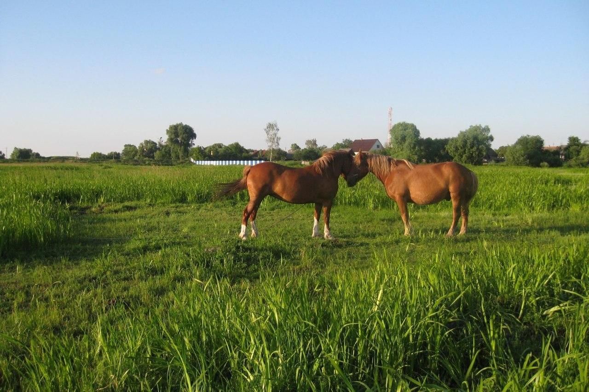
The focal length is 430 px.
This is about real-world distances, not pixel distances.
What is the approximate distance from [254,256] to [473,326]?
125 inches

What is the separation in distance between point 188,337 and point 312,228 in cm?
583

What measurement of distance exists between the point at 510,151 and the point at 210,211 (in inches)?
1407

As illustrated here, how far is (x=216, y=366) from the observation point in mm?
2625

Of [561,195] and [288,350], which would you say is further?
[561,195]

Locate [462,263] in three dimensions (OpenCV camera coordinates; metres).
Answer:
(1.76, 0.71, 4.51)

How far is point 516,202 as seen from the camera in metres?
11.8

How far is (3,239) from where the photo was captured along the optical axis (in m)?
5.97

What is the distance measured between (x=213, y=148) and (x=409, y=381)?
2423 inches

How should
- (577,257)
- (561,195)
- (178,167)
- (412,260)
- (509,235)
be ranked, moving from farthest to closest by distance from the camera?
(178,167) > (561,195) > (509,235) > (412,260) > (577,257)

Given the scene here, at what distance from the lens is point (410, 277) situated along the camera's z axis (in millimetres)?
3580

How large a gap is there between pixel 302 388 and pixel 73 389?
1.25 m

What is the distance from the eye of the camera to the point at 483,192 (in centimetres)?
1263

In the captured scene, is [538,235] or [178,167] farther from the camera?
[178,167]

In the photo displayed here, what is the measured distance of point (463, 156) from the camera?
140ft

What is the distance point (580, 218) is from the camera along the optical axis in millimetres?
9695

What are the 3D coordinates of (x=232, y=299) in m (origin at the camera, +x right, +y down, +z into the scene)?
(-0.45, 0.76, 3.15)

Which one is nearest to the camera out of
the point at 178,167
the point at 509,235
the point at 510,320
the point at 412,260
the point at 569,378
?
the point at 569,378

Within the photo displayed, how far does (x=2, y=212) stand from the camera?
700 centimetres

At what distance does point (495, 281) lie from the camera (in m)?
3.78

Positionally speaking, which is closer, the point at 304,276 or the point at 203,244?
the point at 304,276

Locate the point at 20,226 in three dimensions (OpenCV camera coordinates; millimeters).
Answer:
(-4061, 457, 6367)

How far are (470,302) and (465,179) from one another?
474cm
